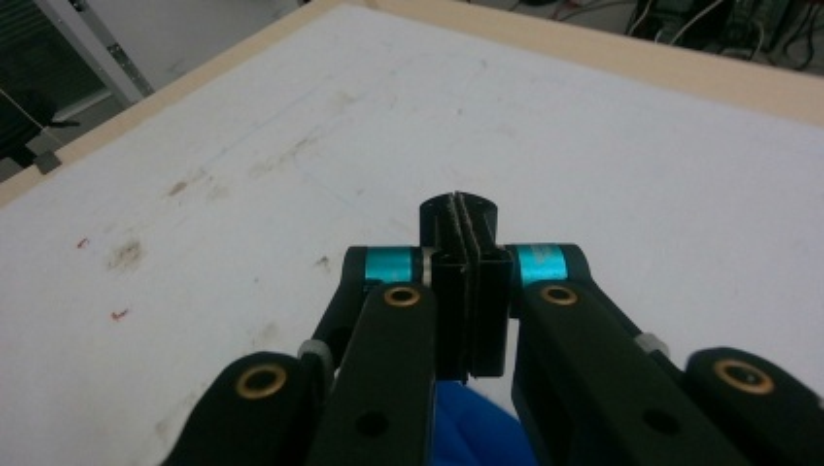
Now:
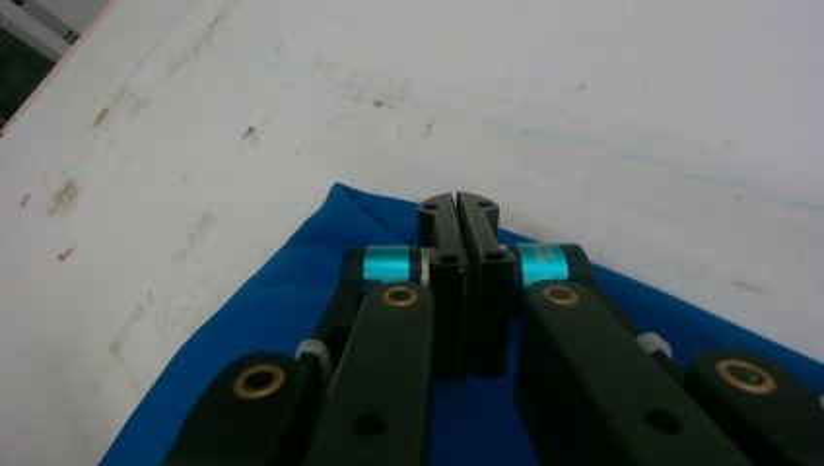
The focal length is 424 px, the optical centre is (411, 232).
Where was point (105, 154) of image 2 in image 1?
[176, 227]
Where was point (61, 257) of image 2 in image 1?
[114, 316]
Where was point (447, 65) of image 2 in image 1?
hidden
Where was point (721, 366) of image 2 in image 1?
on the gripper
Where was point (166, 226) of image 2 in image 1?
[230, 322]
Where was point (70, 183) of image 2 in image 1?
[135, 244]
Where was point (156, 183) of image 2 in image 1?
[225, 276]
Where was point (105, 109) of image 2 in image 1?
[182, 183]
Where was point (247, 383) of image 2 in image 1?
on the gripper
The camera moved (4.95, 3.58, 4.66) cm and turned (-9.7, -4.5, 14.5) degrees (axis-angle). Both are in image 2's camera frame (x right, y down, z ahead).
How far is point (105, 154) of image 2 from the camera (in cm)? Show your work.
Match in image 1: (176, 227)
Lens distortion: small
Corrected for the turn = (176, 227) rotated by (9.7, 4.5, -14.5) degrees = (214, 210)
Shift in x = 214 − 105 = 109 px
Pixels from centre = 214 − 411 = -197 px
Depth = (focal length × move right − pixels from centre × move ahead) / shift = (424 × 4.95 − (-197) × 4.66) / 109 = (2098.8 − (-918.02)) / 109 = 3016.82 / 109 = 27.7 cm
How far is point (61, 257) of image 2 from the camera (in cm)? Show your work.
Match in image 1: (114, 316)
Lens distortion: small
Corrected for the turn = (114, 316) rotated by (9.7, 4.5, -14.5) degrees = (188, 303)
Shift in x = 188 − 61 = 127 px
Pixels from centre = 188 − 411 = -223 px
Depth = (focal length × move right − pixels from centre × move ahead) / shift = (424 × 4.95 − (-223) × 4.66) / 127 = (2098.8 − (-1039.18)) / 127 = 3137.98 / 127 = 24.7 cm
